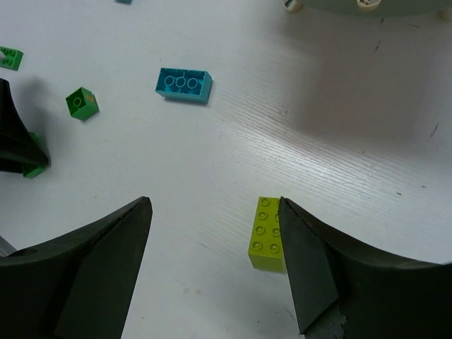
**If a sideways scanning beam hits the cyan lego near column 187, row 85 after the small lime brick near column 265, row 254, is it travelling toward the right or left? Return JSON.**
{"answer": "left"}

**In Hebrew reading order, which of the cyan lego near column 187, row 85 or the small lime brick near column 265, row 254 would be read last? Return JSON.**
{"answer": "the cyan lego"}

